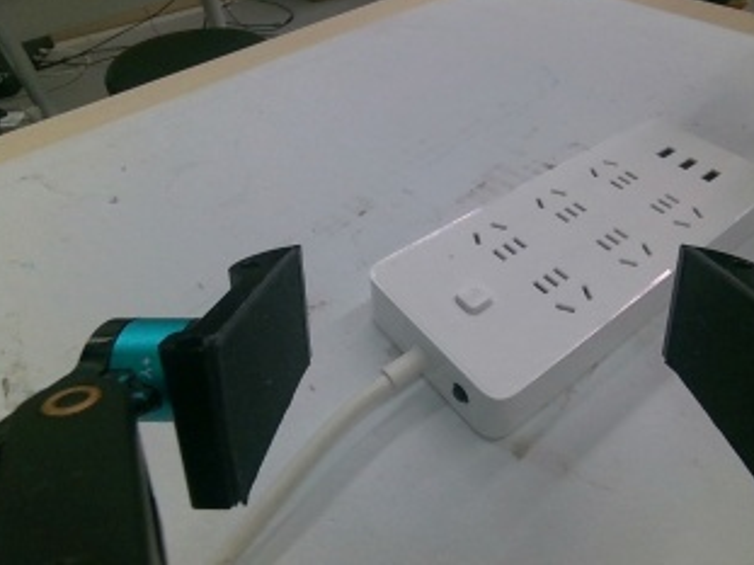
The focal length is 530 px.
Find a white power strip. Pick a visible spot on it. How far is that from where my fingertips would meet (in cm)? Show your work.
Where the fingertips would meet: pixel (486, 309), depth: about 11.4 cm
White power strip: pixel (529, 287), depth: about 22.3 cm
Ahead = object depth - fingertip depth = 22.3 - 11.4 = 10.9 cm
Right of the fingertips: about 2.8 cm
Down from the fingertips: about -0.2 cm
Distance = sqrt(ahead^2 + right^2 + down^2) = sqrt(10.9^2 + 2.8^2 + (-0.2)^2) = 11.3 cm
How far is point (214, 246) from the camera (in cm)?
28.4
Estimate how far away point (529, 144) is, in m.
0.35
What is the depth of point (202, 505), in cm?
7.5
